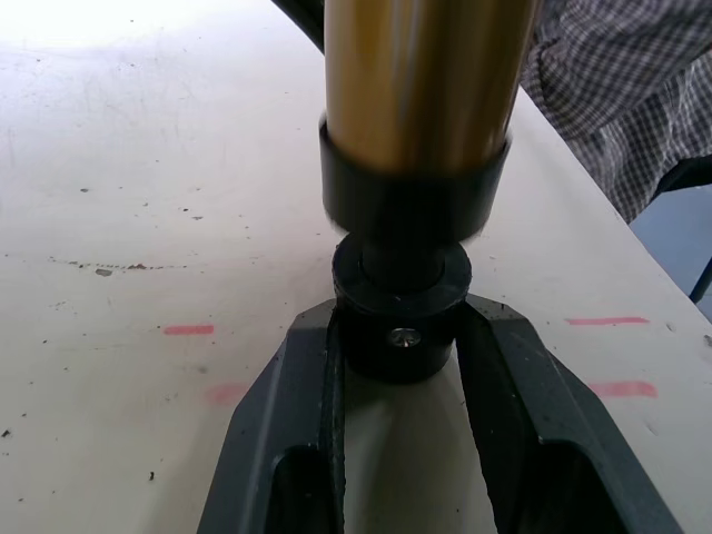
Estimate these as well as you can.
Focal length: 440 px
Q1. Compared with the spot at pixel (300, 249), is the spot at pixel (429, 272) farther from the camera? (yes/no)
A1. No.

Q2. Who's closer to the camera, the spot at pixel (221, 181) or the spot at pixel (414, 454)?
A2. The spot at pixel (414, 454).

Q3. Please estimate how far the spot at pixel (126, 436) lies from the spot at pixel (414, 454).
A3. 59 mm.

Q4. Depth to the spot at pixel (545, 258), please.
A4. 137 mm.

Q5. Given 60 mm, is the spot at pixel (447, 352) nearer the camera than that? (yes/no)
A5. No.

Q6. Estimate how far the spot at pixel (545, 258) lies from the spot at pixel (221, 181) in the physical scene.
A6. 109 mm.

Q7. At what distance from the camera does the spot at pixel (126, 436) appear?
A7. 87 mm.

